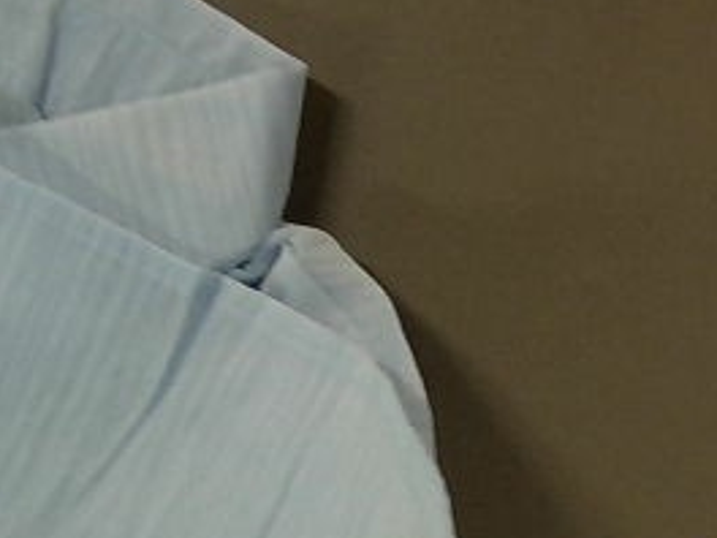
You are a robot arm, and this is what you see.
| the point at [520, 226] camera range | 30.4 centimetres. |
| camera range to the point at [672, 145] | 29.9 centimetres. |
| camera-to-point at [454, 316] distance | 30.4 centimetres. |
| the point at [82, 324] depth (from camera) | 31.4 centimetres. |
